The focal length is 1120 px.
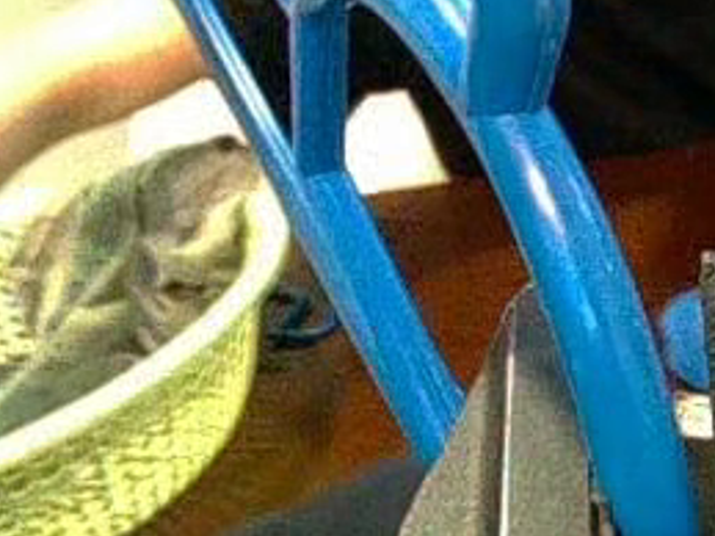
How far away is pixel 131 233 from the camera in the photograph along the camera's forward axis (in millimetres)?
633

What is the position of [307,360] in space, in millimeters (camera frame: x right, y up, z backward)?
(-22, -44, -570)

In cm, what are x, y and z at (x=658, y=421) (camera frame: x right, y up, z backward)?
(2.1, -1.1, -7.6)

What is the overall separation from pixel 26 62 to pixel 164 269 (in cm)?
13.1

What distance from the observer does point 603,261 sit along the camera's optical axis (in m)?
0.077

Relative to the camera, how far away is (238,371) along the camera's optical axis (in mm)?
537

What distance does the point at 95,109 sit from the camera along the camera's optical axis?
554 millimetres

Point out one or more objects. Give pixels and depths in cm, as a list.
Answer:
- green basket (89, 429): 46.8 cm

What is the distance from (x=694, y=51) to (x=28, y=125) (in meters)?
0.365

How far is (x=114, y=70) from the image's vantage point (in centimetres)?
55.1

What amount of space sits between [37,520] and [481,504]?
16.94 inches

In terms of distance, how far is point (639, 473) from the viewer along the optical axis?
76 millimetres

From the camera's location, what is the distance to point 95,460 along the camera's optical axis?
1.565 ft

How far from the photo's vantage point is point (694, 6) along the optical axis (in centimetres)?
62.3
